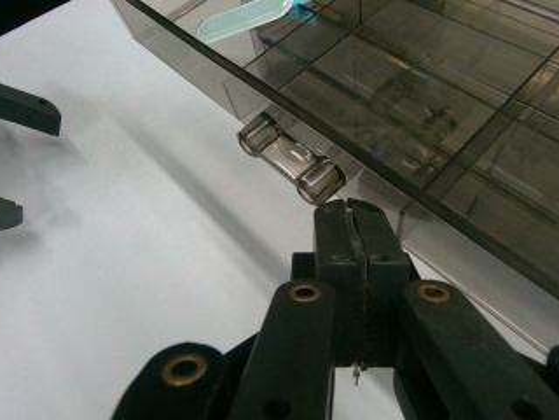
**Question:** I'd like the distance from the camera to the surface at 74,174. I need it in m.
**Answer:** 0.238 meters

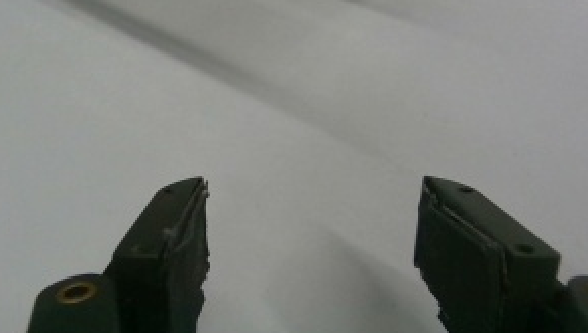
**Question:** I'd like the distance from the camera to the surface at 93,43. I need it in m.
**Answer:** 0.198 meters

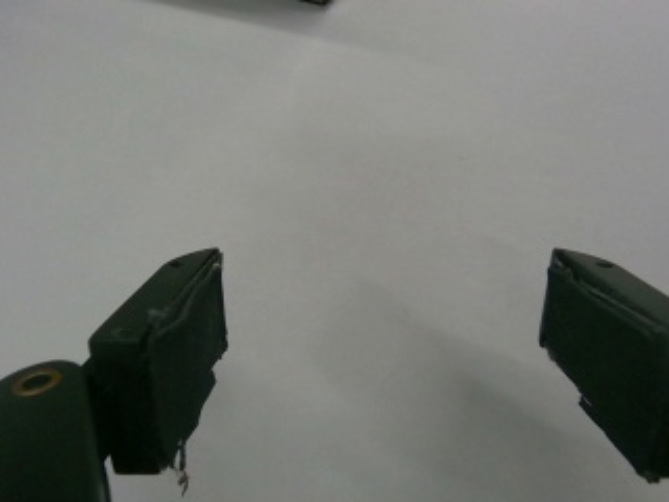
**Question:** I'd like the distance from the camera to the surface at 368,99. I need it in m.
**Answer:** 0.182 meters

